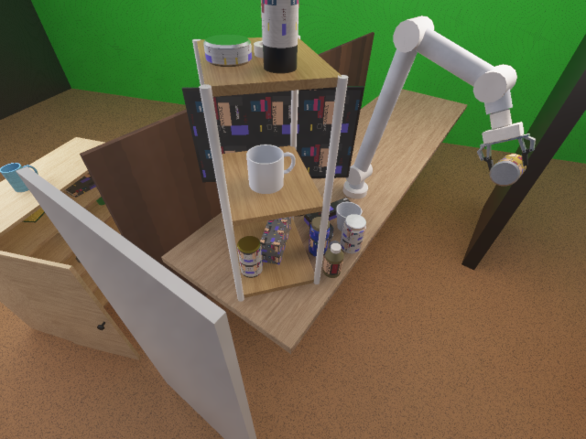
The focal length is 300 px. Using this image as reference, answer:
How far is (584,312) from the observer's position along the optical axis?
166.7cm

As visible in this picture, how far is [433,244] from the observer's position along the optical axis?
2.011 meters

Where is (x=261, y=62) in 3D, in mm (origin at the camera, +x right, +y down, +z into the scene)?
(-59, -295, 572)

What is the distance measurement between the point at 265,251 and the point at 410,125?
126.8 cm

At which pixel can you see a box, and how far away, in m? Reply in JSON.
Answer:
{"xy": [275, 240], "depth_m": 0.911}

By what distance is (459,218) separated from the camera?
2.208 m

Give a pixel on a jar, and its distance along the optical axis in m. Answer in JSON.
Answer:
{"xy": [352, 233], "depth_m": 0.951}

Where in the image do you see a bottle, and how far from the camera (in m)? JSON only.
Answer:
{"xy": [333, 261], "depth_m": 0.893}

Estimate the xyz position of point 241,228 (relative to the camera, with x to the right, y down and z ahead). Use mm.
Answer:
(-182, 31, 1075)

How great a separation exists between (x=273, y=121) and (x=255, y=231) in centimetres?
37.4

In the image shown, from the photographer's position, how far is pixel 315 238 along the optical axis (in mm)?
945

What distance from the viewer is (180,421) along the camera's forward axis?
4.112 feet

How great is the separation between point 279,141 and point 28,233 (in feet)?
3.630

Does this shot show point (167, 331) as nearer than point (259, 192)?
Yes

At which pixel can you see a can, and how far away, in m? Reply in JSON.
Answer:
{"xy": [227, 50], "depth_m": 0.527}

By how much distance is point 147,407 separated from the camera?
1287 millimetres

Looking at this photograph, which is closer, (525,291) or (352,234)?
(352,234)

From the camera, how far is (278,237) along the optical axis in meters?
0.920

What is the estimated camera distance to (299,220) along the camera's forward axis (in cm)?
113.3

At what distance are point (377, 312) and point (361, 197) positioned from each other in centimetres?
74.0

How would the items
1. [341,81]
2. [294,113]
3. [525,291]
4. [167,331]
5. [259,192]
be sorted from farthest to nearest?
[525,291] > [294,113] > [259,192] > [167,331] > [341,81]
